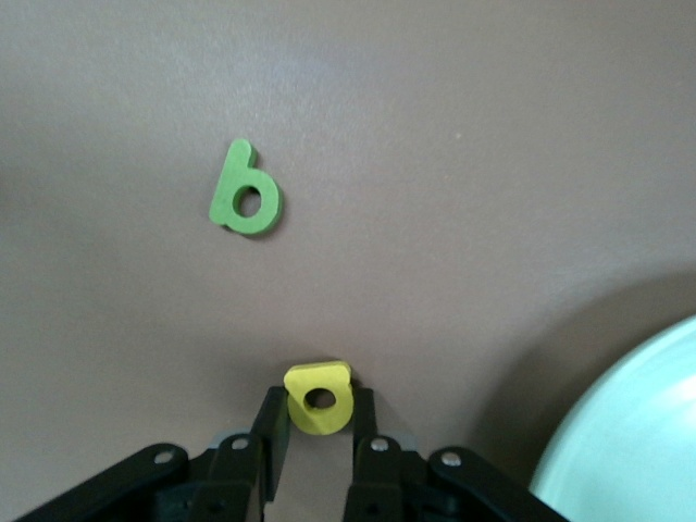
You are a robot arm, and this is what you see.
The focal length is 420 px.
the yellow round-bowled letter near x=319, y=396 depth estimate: 0.159m
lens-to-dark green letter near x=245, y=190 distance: 0.160m
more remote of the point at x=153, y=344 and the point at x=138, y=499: the point at x=153, y=344
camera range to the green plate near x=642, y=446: 0.150m
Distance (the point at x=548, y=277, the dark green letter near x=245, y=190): 0.119m
